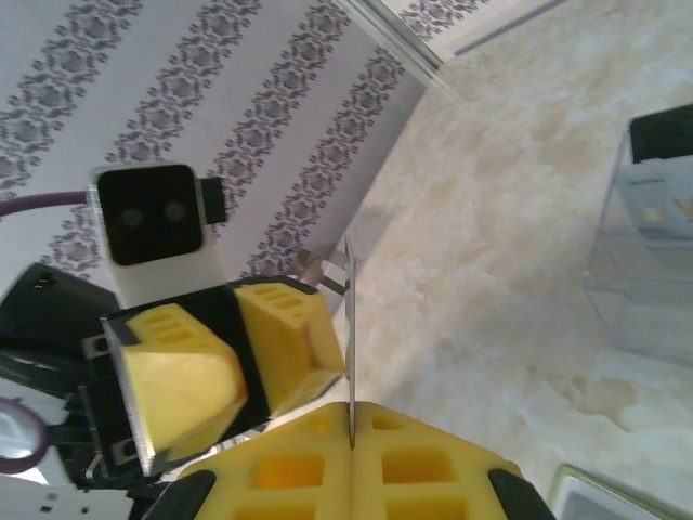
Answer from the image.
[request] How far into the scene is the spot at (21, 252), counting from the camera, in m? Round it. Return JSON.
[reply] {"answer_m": 0.61}
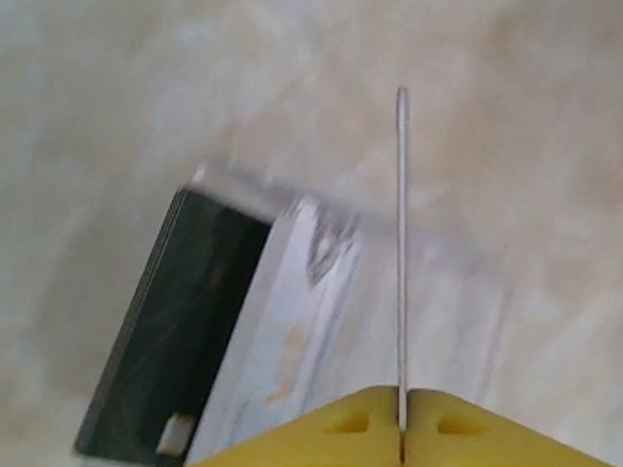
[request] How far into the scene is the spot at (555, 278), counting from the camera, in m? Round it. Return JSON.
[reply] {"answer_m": 0.28}
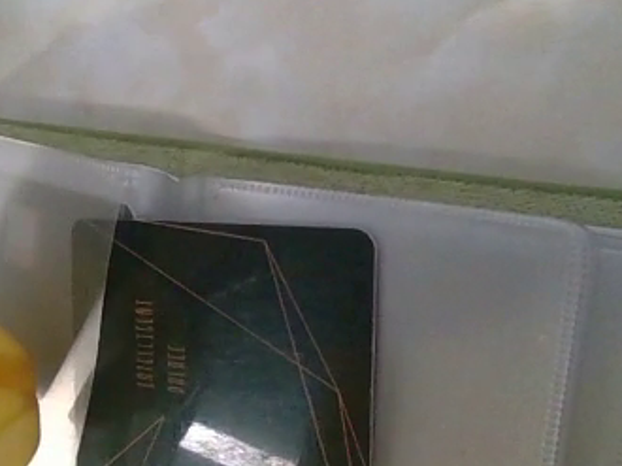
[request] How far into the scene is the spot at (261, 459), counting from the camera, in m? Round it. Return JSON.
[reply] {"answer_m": 0.12}
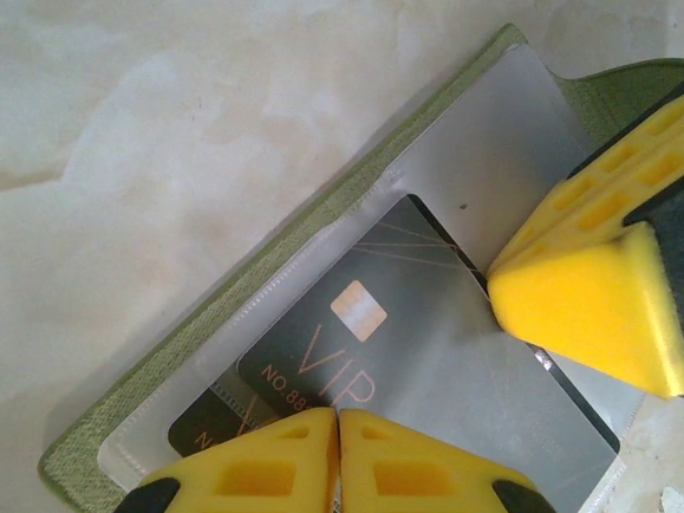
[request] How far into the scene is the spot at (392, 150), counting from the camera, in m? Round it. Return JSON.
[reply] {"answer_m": 0.12}
